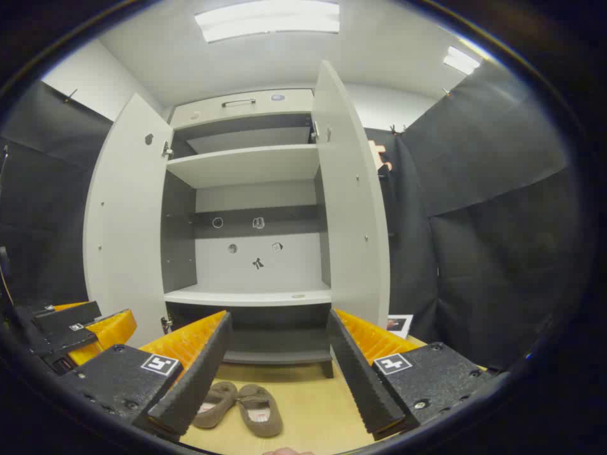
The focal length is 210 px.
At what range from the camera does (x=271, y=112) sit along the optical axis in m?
0.542

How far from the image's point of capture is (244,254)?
2.365 ft

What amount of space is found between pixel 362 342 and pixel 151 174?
0.603 metres

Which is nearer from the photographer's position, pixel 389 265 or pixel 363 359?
pixel 363 359

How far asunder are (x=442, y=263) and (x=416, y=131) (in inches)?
38.16

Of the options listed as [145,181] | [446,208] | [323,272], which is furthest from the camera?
[446,208]

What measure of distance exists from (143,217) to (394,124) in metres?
1.706

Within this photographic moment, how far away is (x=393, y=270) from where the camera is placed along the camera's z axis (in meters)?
1.053

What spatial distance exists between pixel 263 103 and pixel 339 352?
2.401ft

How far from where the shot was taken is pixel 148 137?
0.383 m

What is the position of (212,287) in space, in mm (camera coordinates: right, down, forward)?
(-325, 249, 647)

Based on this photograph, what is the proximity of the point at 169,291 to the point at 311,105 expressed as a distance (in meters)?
0.804

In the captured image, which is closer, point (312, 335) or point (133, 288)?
point (133, 288)

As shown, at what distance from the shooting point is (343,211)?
364 millimetres

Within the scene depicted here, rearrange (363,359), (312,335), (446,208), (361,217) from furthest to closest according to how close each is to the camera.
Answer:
(446,208) > (312,335) > (361,217) > (363,359)

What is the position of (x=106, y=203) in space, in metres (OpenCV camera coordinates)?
(-0.391, -0.060, 0.258)

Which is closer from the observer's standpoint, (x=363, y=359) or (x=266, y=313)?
(x=363, y=359)

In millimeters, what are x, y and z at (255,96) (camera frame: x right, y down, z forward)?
(-149, -529, 557)

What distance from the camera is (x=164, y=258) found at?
0.478 metres

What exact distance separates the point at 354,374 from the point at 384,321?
0.165 m

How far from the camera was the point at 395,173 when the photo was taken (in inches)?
44.92

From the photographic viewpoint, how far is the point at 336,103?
0.309 meters

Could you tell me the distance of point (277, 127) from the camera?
64.3 centimetres
